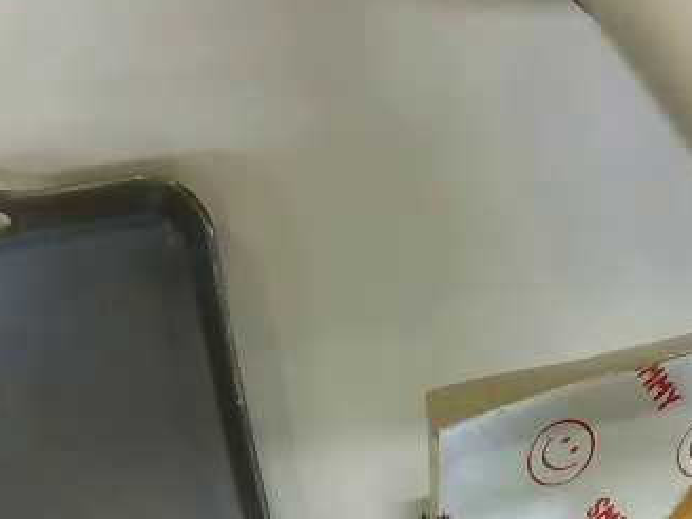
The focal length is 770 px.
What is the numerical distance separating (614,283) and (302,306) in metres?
0.16

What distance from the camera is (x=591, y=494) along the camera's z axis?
0.15m

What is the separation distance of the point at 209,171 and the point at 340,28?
90mm

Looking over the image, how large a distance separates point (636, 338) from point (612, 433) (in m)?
0.26

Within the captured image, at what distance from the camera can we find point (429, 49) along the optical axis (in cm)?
35.1

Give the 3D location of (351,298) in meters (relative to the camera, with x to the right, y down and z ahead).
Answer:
(0.002, 0.019, 0.376)

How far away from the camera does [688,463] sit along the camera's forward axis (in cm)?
15.3

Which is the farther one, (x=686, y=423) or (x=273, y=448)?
(x=273, y=448)

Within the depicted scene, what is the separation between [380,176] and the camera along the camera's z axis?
0.36m

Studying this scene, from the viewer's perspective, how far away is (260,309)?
0.38m

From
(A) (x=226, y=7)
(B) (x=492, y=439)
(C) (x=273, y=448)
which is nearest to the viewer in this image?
(B) (x=492, y=439)

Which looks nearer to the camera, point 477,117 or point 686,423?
point 686,423

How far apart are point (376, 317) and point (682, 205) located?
0.557ft

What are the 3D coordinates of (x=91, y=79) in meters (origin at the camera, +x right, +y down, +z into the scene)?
(-0.122, -0.087, 0.347)

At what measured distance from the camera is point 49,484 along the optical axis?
1.266 ft

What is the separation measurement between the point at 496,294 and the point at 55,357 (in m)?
0.23

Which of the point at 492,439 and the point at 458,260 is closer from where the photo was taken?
the point at 492,439

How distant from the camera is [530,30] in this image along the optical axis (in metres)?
0.35

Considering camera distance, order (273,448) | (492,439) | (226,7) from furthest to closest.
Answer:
(273,448) > (226,7) > (492,439)

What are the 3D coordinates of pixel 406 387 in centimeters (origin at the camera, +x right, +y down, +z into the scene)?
(3.0, 6.5, 38.7)

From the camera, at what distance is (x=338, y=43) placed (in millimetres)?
349

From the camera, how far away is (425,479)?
39.9cm

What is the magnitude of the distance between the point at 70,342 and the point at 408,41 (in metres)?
0.22
